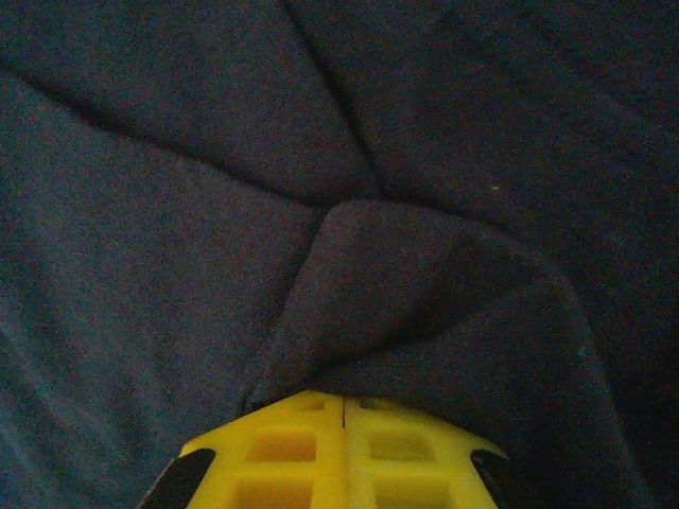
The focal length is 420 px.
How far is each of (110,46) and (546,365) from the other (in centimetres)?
11.0

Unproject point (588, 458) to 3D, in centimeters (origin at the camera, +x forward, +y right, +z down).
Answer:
(6.9, 4.2, 3.4)

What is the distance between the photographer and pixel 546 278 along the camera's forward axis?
0.07m

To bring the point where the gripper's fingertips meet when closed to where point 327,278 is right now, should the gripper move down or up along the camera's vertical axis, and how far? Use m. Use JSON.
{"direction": "up", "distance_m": 0.029}

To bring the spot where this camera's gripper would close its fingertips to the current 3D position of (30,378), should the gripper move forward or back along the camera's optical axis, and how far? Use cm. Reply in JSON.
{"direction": "forward", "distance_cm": 2.4}

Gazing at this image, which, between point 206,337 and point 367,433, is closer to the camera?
point 367,433

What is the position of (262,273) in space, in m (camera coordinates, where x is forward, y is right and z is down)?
(0.093, -0.017, 0.004)

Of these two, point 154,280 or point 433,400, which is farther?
point 154,280

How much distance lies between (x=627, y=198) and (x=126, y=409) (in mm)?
125

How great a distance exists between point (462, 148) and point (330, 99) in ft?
0.09

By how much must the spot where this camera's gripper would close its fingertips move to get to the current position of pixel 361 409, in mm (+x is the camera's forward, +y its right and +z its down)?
(-17, 3, -5)

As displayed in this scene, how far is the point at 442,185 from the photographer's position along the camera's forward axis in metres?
0.08

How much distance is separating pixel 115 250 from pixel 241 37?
0.06 m

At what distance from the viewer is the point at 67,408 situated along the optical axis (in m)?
0.12

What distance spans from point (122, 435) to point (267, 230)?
2.90 inches

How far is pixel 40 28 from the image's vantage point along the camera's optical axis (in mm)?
96

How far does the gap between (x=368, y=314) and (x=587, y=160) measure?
1.85 inches

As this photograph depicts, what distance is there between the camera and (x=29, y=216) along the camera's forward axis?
0.11 metres

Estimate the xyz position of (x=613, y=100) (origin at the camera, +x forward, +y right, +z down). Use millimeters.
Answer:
(67, 45, -25)

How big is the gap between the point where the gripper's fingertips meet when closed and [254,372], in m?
0.02

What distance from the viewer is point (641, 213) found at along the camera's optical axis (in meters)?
0.07

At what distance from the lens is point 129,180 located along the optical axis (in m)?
0.10

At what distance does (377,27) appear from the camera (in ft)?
0.24

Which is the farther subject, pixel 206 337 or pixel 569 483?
pixel 206 337

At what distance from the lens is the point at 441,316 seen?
0.08 meters
